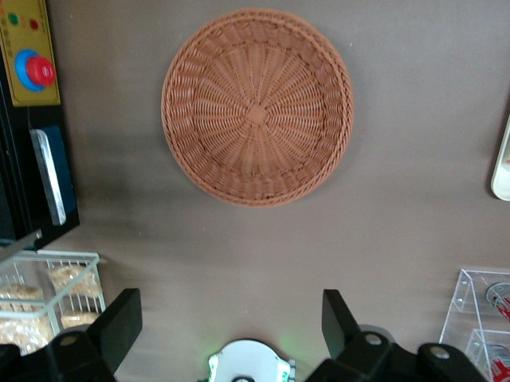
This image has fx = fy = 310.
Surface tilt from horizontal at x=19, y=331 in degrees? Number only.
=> 9
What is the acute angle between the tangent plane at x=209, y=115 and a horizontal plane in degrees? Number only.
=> 2
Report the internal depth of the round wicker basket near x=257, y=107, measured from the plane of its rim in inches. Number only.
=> 1.8
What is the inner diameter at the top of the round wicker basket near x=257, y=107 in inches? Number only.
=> 10.8
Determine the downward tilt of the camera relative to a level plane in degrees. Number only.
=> 69
